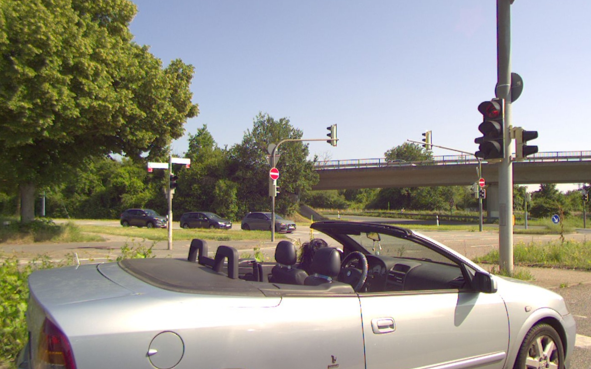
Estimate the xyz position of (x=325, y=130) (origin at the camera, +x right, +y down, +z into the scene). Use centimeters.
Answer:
(169, -291, 2543)

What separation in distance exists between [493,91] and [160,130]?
1565 cm

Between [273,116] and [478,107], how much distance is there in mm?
41393

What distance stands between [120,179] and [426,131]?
38.3m

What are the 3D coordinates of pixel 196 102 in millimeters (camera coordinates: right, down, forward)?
(-5041, -3988, 22735)

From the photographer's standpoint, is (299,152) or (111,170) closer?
(299,152)

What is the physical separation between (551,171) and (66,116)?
179 feet

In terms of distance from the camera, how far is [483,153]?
8.81 metres

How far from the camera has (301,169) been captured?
48.4 metres

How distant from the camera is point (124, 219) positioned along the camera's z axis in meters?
37.2

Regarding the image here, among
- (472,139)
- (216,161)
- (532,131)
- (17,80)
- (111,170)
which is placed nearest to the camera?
(532,131)

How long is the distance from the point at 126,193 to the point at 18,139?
120 ft

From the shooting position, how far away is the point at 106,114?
17.8m

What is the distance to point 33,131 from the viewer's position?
19294 mm

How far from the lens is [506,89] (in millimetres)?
9043

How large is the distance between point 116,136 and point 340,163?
35.6 metres

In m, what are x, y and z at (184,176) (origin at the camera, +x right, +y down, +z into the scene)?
(-12.40, -0.88, 49.49)

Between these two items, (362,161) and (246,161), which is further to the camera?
(362,161)

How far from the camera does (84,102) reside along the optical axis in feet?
56.9

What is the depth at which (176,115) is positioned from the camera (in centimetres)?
2107

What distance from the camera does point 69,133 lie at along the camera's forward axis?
59.1 ft

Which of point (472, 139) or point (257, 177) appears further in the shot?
point (257, 177)

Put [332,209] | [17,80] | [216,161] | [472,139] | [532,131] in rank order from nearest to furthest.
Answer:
[532,131], [472,139], [17,80], [216,161], [332,209]
